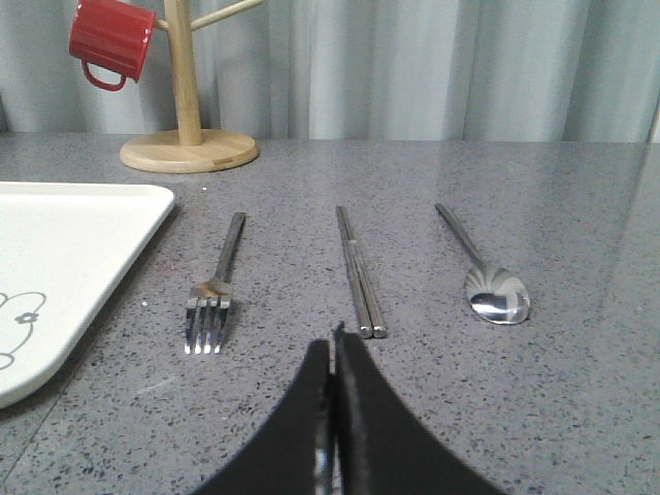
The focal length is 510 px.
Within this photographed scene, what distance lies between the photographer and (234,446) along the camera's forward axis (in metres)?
0.207

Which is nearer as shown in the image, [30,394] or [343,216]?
[30,394]

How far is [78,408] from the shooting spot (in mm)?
225

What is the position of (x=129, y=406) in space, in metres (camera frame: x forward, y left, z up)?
(0.226, 0.087, -0.076)

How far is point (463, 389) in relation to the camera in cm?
24.0

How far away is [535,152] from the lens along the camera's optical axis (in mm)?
619

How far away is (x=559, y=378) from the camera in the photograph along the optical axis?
0.814 feet

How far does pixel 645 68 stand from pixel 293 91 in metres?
0.428

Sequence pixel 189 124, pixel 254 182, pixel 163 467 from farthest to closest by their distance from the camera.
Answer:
pixel 189 124 → pixel 254 182 → pixel 163 467

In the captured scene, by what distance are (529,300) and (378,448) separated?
269 millimetres

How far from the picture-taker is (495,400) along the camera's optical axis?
0.766 feet

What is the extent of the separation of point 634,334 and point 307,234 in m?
0.221

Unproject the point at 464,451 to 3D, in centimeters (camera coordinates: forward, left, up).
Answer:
(20.7, -5.6, -8.7)

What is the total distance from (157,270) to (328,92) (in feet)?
1.190

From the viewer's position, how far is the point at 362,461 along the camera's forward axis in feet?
0.225

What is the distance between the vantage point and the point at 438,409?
0.227 metres

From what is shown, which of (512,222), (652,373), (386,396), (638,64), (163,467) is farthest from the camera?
(638,64)

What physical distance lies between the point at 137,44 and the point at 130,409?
1.236 feet

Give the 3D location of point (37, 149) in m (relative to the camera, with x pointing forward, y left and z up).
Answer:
(0.581, 0.328, 0.098)

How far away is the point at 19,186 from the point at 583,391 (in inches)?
17.84

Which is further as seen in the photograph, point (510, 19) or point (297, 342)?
point (510, 19)

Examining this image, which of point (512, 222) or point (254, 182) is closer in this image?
point (512, 222)

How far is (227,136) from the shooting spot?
1.970ft
